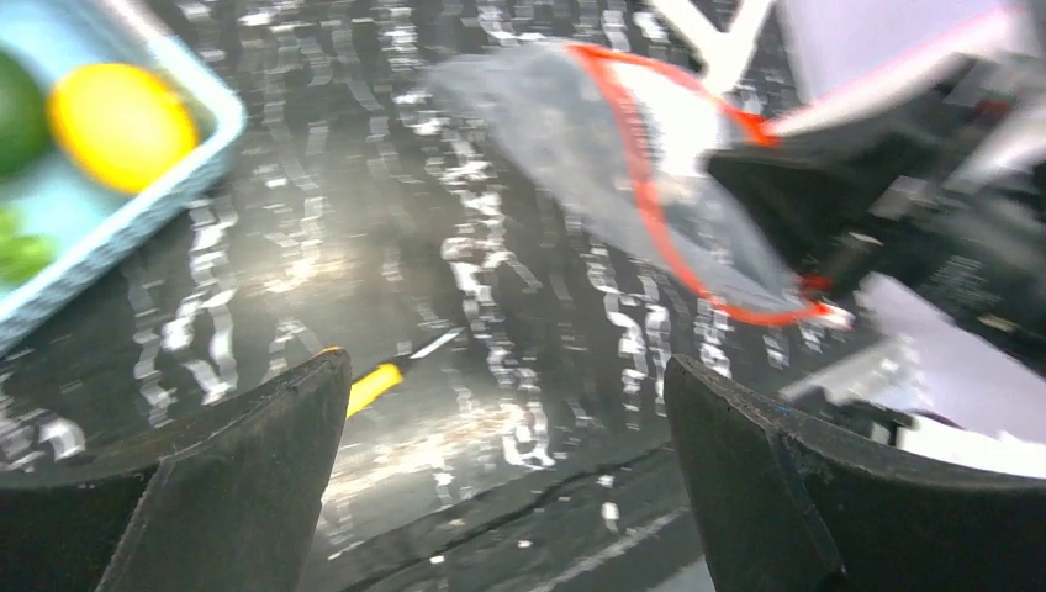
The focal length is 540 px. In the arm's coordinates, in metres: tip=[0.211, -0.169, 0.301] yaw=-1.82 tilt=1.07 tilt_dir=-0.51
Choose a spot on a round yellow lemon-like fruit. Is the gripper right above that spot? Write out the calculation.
Round yellow lemon-like fruit: at (125, 132)
Spot straight below the gripper: (352, 369)
Error right in the picture ≈ -0.145 m
Error up in the picture ≈ 0.137 m
Picture right, in the arm's axes = (cos(yaw), sin(yaw)) = (cos(-1.82), sin(-1.82)) = (-0.247, -0.969)
Picture up, in the arm's axes = (-sin(yaw), cos(yaw)) = (0.969, -0.247)
Move = error right * picture right + error up * picture up = -0.145 * (-0.247, -0.969) + 0.137 * (0.969, -0.247) = (0.169, 0.107) m
Goal = tip + move = (0.211, -0.169) + (0.169, 0.107) = (0.380, -0.062) m
Length of the move = sqrt(0.169^2 + 0.107^2) = 0.200 m
Lined up (within 0.02 m)? 0.200 >= 0.02, so no
